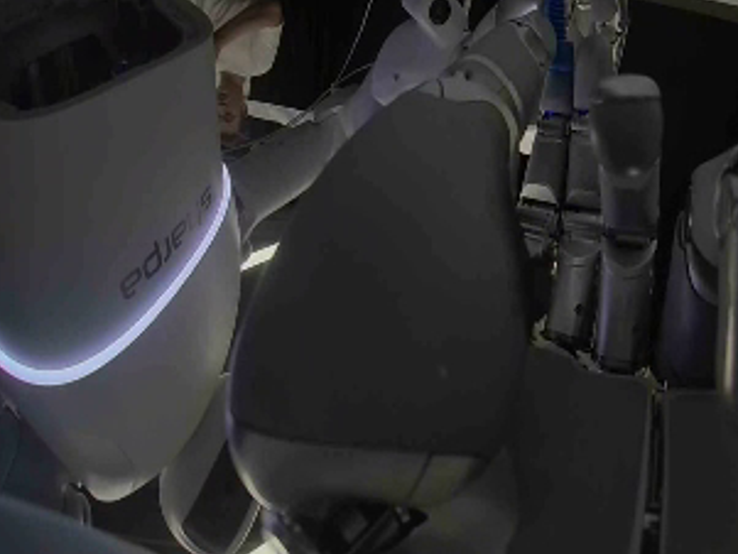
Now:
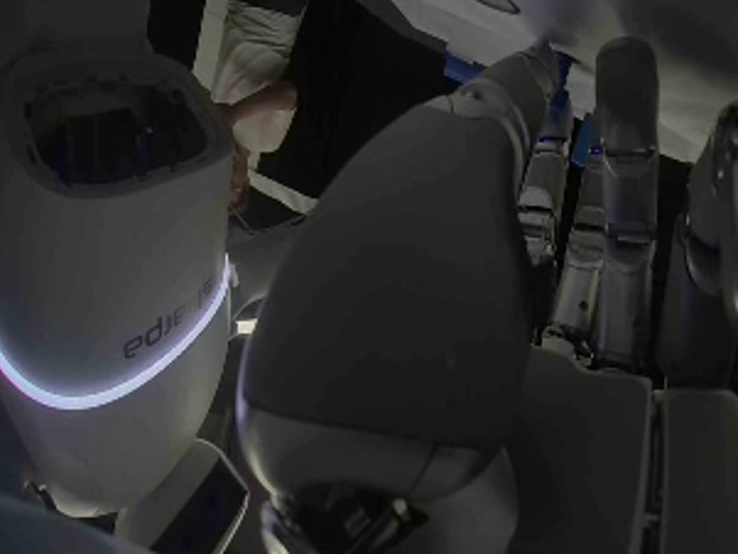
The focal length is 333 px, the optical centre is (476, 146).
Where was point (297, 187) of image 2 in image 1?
[292, 103]
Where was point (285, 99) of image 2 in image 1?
[270, 15]
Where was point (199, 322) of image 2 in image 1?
[204, 239]
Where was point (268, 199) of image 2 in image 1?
[264, 122]
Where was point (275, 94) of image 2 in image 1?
[259, 12]
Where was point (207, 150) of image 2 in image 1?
[183, 43]
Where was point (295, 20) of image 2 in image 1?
out of view
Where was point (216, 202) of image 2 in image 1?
[203, 98]
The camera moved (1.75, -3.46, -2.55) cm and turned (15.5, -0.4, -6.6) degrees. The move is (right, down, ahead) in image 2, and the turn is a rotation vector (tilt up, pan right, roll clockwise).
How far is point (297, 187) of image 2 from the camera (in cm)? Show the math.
Same point in image 1: (292, 103)
Lens distortion: too large to triangulate
Depth by eye ~ 172.0 cm
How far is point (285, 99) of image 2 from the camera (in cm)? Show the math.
Same point in image 1: (270, 15)
Lens distortion: too large to triangulate
Depth by eye ~ 123.6 cm
